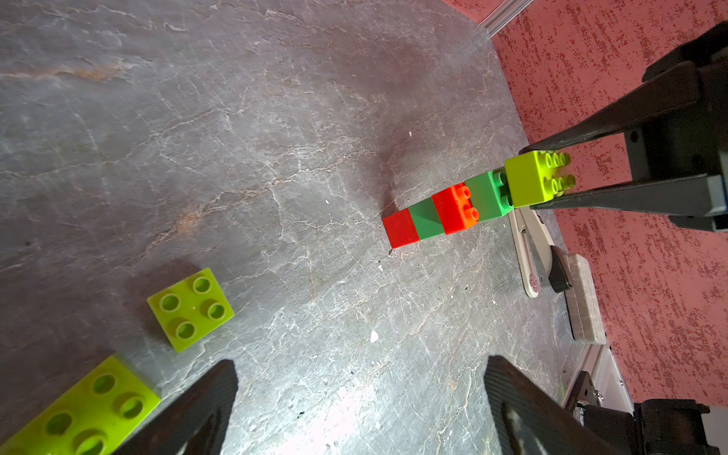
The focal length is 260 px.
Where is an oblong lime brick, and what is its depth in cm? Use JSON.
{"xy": [78, 413], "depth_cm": 10.9}
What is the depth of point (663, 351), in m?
0.546
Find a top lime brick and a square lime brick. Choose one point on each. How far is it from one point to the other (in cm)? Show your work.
Top lime brick: at (530, 178), depth ≈ 16.7 cm
Square lime brick: at (191, 309), depth ≈ 14.1 cm
Difference in the image plane ≈ 21.6 cm
Depth difference = 16.7 - 14.1 = 2.6 cm
Distance = sqrt(difference in the image plane^2 + depth difference^2) = sqrt(21.6^2 + 2.6^2) = 21.8 cm
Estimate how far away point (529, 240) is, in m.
0.445
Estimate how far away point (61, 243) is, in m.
0.132
